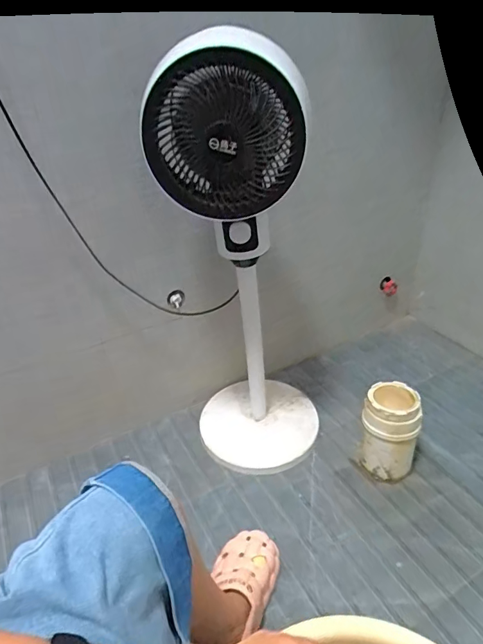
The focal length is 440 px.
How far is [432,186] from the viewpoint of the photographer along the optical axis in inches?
45.78

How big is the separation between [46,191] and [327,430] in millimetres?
772

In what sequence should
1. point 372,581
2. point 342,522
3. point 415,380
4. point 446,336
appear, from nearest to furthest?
point 372,581 < point 342,522 < point 415,380 < point 446,336

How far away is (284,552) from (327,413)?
0.37 meters

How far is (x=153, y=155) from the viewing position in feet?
2.13

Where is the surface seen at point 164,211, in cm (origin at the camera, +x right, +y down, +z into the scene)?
(-15.1, -21.7, 85.0)

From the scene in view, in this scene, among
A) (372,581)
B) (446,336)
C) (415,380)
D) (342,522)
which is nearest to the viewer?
(372,581)

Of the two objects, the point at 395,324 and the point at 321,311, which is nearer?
the point at 321,311

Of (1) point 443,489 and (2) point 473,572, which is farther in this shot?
(1) point 443,489

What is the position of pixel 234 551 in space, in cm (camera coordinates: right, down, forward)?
(-1.2, 39.4, 74.6)

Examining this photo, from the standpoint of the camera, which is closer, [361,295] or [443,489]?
[443,489]

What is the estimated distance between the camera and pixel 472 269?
1240mm

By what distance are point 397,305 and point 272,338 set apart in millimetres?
433

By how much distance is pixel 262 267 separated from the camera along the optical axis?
1011 millimetres

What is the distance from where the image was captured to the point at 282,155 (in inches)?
24.98

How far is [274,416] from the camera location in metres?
1.03

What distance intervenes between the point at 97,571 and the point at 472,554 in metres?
0.70

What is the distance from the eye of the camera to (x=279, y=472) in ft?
3.05

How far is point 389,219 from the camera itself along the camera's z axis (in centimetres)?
119.8

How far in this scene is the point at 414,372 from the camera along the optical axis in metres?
1.19

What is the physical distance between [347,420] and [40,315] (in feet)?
2.37

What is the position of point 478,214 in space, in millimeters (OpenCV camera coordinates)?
(651, -294, 1198)

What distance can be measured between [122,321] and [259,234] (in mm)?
364
